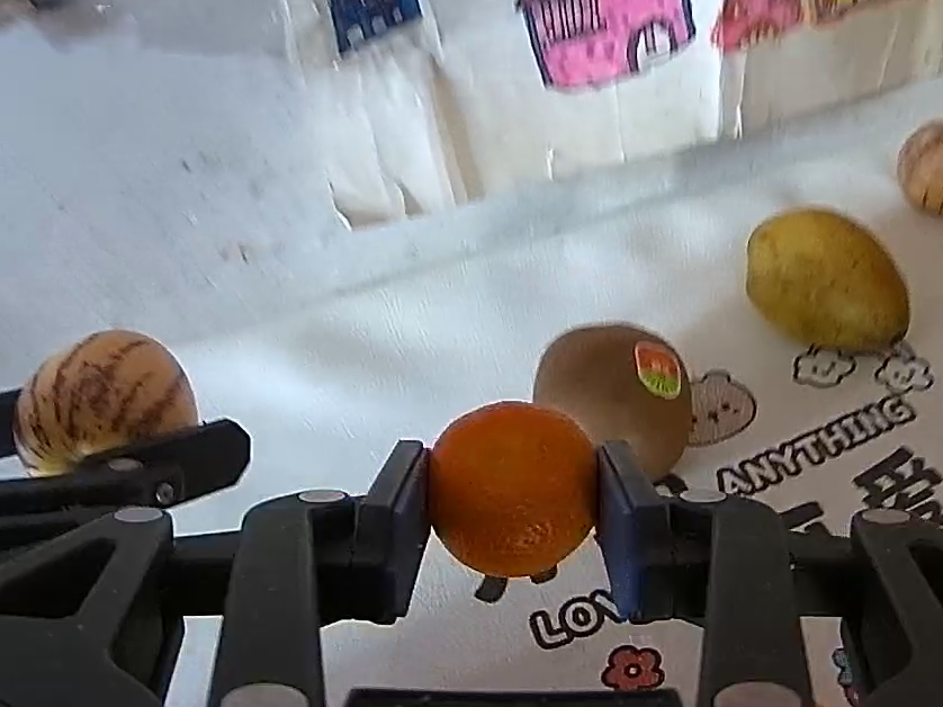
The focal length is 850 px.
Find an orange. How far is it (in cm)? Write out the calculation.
Position in the image: (512, 472)
Opposite edges: (512, 401), (512, 576)
Size in pixels = 576 - 401 = 175 px
True size ≈ 3.0 cm
Depth = focal length × true size / size in pixels = 850 × 3.0 / 175 = 14.6 cm
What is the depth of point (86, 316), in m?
0.37
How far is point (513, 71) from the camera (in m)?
0.36
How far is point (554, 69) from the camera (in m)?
0.36
